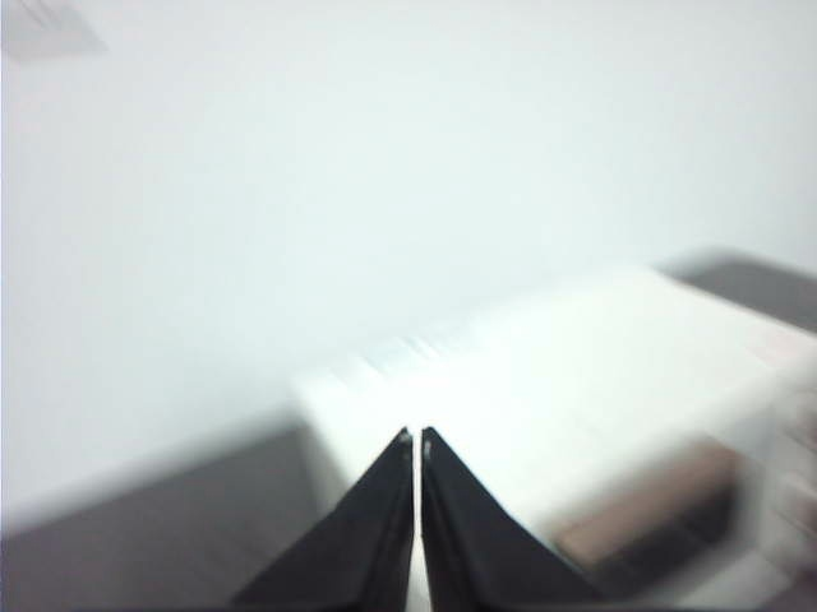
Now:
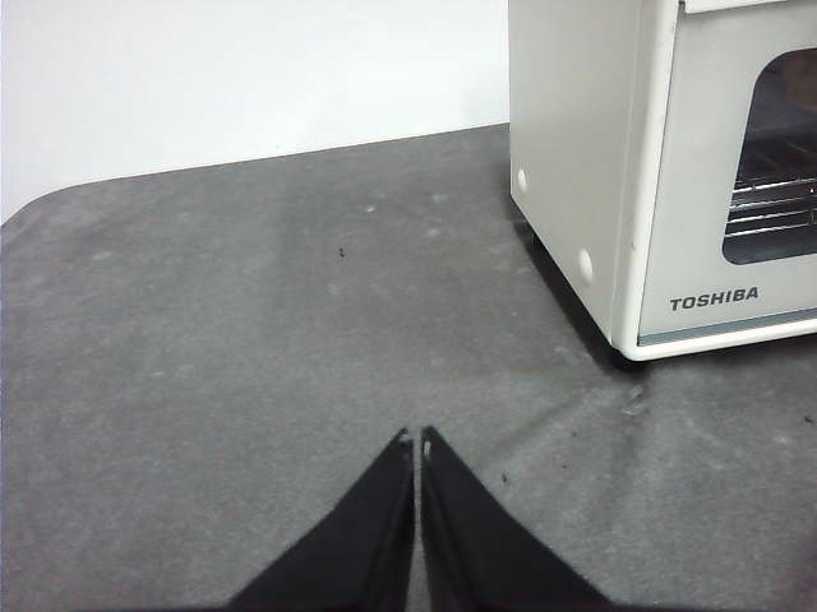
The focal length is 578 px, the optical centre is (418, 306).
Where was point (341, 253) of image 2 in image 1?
out of view
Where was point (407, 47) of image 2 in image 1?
[220, 374]
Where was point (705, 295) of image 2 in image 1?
out of view
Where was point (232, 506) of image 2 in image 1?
out of view
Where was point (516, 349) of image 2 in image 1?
out of view
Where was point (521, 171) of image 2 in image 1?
hidden
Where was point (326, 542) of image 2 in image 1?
on the gripper
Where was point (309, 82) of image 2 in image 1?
[127, 419]
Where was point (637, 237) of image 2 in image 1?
out of view
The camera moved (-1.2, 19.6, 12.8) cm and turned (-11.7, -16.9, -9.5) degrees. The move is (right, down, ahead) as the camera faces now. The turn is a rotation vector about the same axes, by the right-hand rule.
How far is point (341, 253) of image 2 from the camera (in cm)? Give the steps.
In image 1: out of view, so can't triangulate
Depth by eye ~ 46.9 cm
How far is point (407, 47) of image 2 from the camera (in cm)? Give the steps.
In image 1: (220, 374)
Lens distortion: small
Corrected for the turn = (220, 374) rotated by (11.7, 16.9, 9.5) degrees = (399, 237)
Disparity in y = 237 - 47 = 190 px
Pixels from centre = 237 - 306 = -69 px
Depth = (focal length * move down - pixels from centre * move ahead) / disparity = (578 * 19.6 - (-69) * 12.8) / 190 = (11328.8 - (-883.2)) / 190 = 12212 / 190 = 64.3 cm
